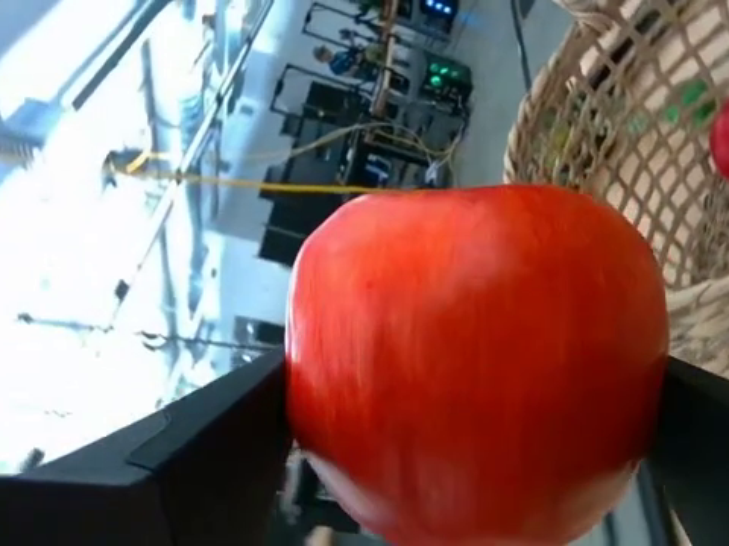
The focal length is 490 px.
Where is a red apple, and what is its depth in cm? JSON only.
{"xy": [477, 349], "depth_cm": 7.0}
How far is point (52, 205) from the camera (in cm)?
311.3
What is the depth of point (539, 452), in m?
0.072
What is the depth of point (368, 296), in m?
0.073
